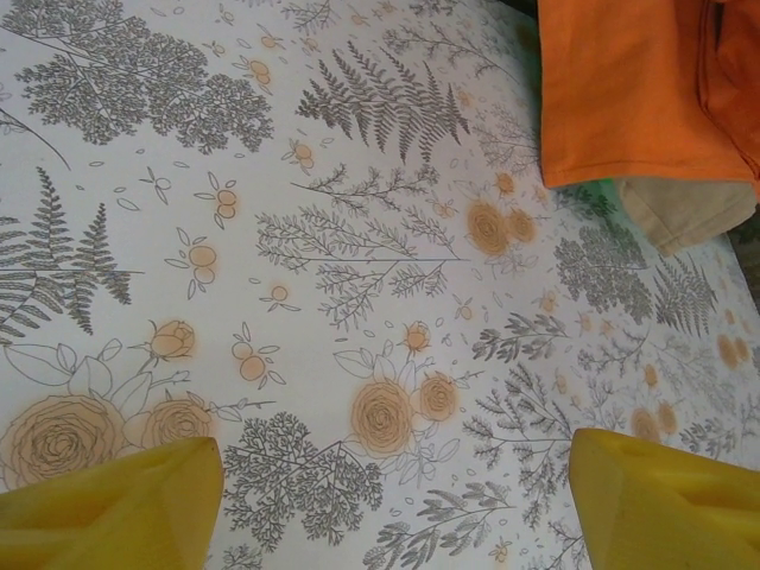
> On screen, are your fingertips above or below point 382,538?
above
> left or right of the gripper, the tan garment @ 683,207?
right
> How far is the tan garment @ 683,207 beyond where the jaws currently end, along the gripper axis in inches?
12.3
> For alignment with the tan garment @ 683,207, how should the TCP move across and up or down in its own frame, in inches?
right 9.9 / down 1.5
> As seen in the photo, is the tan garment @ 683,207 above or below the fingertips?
above
